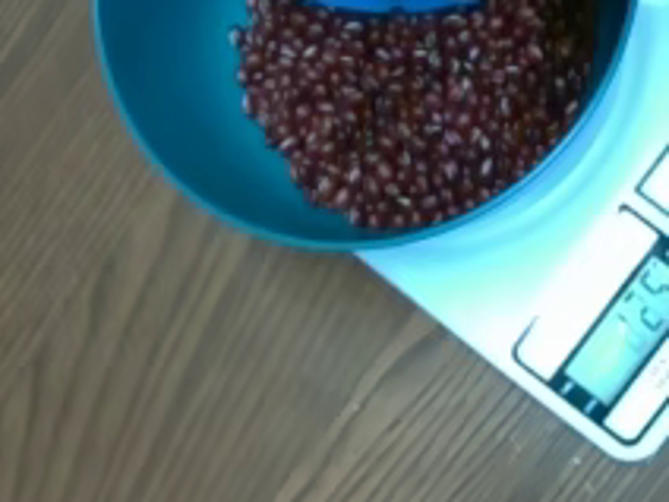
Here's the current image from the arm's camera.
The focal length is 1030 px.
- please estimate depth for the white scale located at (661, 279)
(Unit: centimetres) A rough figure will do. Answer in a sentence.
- The distance between the lens and the white scale located at (661, 279) is 35 centimetres.
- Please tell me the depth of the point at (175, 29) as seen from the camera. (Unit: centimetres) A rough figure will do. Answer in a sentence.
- In camera coordinates, the point at (175, 29) has a depth of 36 centimetres.
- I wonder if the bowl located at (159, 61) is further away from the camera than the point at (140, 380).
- nope
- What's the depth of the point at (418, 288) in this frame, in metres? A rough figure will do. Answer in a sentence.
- Seen from the camera, the point at (418, 288) lies at a depth of 0.38 metres.
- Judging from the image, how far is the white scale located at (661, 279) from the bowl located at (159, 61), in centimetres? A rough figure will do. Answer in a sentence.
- The estimated distance from the bowl located at (159, 61) to the white scale located at (661, 279) is 18 centimetres.
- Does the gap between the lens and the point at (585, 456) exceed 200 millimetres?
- yep
